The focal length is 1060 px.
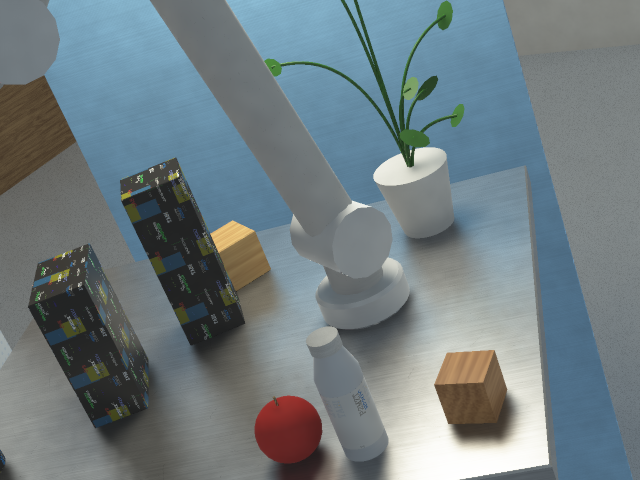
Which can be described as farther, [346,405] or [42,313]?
[42,313]

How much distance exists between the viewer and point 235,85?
1041 mm

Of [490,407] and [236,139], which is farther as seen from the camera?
[236,139]

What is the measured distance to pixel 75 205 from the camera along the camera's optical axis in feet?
14.374

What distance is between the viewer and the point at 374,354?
3.702ft

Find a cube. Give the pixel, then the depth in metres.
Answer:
(471, 387), 0.953 metres

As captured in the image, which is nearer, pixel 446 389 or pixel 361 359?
pixel 446 389

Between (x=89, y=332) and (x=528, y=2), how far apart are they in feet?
10.463

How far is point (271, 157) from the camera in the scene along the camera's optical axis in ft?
3.573

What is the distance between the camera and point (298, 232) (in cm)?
117.8

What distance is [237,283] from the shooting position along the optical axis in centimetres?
135.5

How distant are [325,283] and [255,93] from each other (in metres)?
0.271

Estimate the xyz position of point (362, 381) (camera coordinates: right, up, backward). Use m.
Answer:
(0.038, -0.128, -0.958)

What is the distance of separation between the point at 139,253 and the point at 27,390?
0.571m

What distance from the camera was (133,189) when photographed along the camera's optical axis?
1.204 meters

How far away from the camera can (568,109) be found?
356.0 cm

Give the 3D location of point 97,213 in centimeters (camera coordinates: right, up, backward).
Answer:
(-88.3, 10.5, -421.5)

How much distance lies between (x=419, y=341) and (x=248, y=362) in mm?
205
